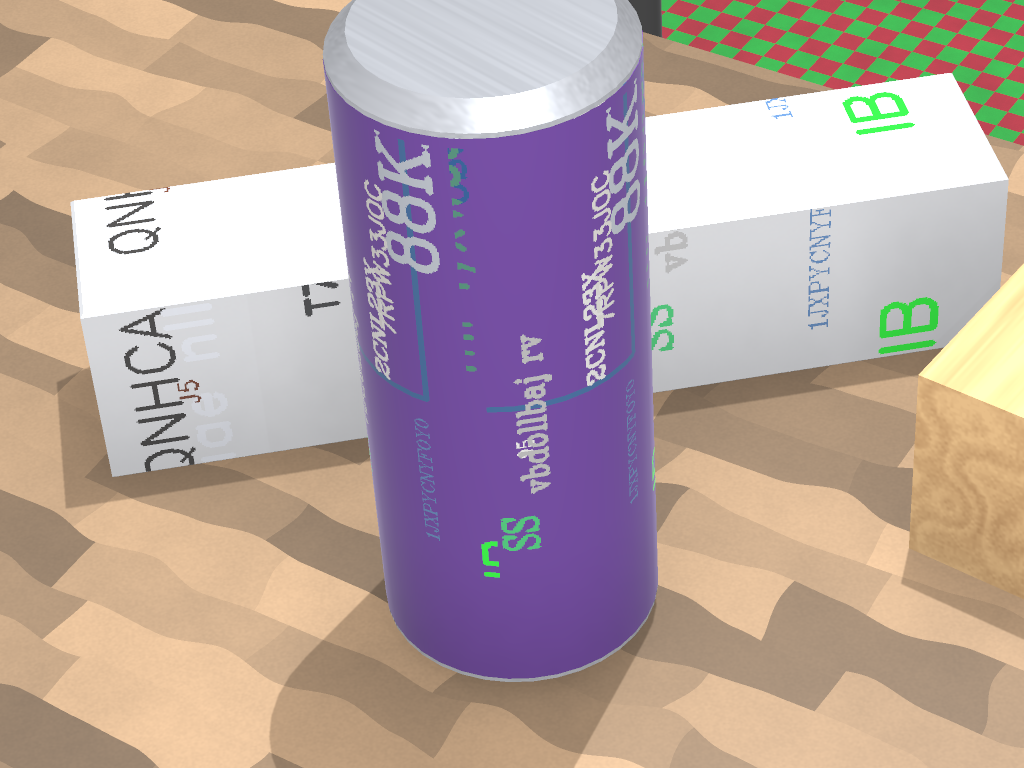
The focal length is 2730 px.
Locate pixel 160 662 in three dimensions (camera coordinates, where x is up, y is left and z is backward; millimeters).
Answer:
(-54, 68, -528)

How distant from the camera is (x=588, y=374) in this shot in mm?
470

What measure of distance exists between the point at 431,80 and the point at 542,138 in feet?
0.066

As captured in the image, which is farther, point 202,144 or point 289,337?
point 202,144

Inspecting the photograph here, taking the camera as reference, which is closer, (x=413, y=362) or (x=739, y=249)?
(x=413, y=362)

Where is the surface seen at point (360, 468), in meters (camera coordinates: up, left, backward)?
(-0.018, 0.031, -0.567)

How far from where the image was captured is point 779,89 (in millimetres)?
663

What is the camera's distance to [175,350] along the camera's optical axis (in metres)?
0.550

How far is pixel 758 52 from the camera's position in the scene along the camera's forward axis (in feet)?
7.273

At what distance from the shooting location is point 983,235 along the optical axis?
567 mm

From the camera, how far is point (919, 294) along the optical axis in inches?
22.62

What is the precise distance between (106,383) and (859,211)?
15.7 cm

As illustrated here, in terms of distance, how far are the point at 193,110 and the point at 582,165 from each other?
0.247m

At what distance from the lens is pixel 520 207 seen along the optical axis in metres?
0.442

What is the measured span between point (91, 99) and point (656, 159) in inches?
6.82

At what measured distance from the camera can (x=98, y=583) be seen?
21.48 inches

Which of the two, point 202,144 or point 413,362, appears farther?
point 202,144
